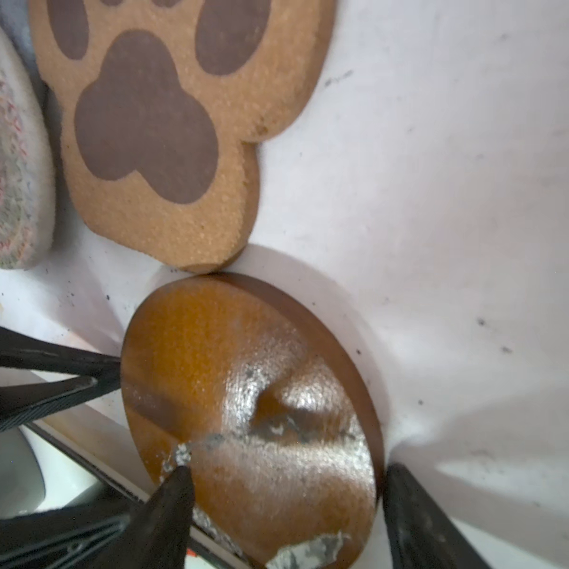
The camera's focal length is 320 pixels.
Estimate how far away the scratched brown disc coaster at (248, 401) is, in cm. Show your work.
Real span ≈ 10.1 cm
Edge pixels: (141, 305), (369, 533)
Span in pixels = sqrt((369 - 141)^2 + (533 - 305)^2) = 322 px
Distance = focal length * real span / span in pixels = 320 * 10.1 / 322 = 10.0 cm
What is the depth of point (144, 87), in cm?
9.8
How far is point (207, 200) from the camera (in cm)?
9.7
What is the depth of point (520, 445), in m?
0.076
